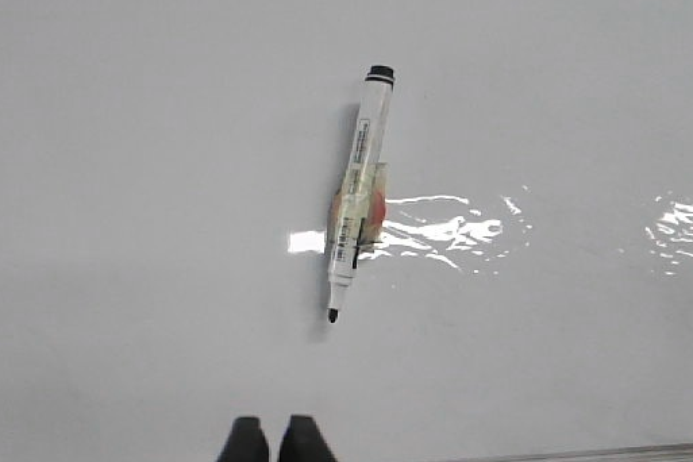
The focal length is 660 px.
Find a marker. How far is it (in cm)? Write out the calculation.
Location: (349, 222)
Endpoints: (328, 311), (385, 67)
Apparent size = sqrt((385 - 328)^2 + (311 - 67)^2) = 251 px
Actual size: about 13.1 cm
Depth = focal length * actual size / apparent size = 660 * 13.1 / 251 = 34.4 cm
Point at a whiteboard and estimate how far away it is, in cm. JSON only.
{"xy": [91, 170], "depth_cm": 36.9}
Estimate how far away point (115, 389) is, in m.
0.369
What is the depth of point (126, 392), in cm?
36.9
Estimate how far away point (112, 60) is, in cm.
36.9
